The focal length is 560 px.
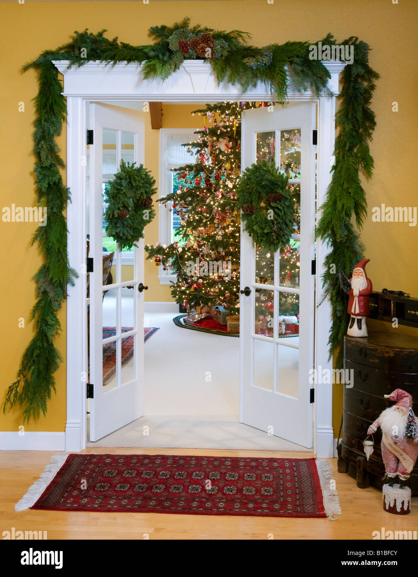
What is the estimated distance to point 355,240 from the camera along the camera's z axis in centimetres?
348

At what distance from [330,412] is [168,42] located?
8.27ft

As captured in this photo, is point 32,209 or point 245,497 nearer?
point 245,497

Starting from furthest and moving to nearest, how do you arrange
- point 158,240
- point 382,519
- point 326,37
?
point 158,240, point 326,37, point 382,519

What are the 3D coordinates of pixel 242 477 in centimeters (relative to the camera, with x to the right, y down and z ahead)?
(19, 110, 326)

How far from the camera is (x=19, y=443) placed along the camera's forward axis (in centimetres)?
370

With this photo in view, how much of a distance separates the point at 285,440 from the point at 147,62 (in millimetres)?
2613

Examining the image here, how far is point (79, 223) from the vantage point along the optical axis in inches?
140

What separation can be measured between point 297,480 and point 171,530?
0.87 meters

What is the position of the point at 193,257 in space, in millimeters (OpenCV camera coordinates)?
(-200, -397, 7102)

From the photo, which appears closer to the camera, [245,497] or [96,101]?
[245,497]

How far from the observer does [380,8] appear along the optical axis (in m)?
3.43

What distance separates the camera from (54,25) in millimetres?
3490

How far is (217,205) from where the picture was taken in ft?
21.3

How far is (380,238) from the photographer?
3531mm

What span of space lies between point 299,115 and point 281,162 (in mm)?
318

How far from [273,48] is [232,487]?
257cm

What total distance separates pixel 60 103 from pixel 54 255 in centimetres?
94

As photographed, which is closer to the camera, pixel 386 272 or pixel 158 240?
pixel 386 272

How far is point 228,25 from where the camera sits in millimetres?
3451

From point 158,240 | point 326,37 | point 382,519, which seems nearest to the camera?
point 382,519

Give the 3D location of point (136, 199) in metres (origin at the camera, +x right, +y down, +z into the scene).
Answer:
(-0.51, -0.62, 3.90)

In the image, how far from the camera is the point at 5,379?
146 inches
